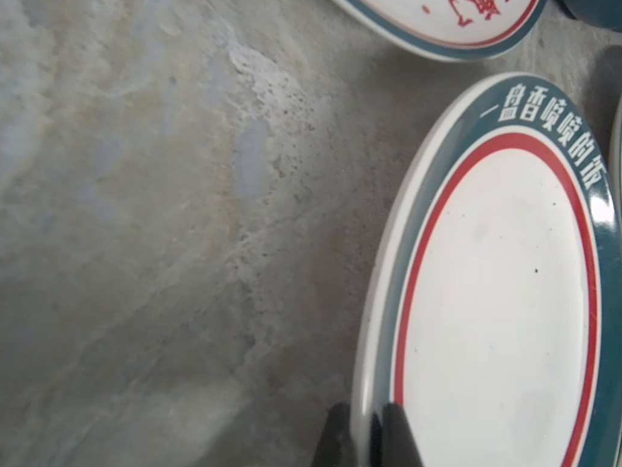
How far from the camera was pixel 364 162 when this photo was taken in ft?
0.403

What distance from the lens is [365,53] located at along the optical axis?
124 millimetres

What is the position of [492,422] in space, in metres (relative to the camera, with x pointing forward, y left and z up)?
(0.146, -0.066, -0.063)

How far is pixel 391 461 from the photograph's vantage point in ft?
0.250

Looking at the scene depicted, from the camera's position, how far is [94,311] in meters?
0.089

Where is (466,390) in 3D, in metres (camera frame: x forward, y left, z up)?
(0.137, -0.054, -0.050)

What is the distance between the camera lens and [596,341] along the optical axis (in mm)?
180

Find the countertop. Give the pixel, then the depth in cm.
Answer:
[52, 195], 8.5 cm

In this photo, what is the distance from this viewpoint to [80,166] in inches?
3.44

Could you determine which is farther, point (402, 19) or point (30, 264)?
point (402, 19)

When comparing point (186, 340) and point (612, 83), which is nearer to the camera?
point (186, 340)

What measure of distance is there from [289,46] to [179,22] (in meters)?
0.028

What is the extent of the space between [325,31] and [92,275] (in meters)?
0.083

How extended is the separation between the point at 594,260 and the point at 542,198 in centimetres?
5.0

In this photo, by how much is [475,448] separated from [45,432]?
12.3 cm

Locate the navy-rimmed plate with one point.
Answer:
(492, 309)

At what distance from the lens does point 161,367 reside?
0.313 ft

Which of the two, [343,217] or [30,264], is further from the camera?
[343,217]

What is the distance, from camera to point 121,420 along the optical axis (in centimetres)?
9.2
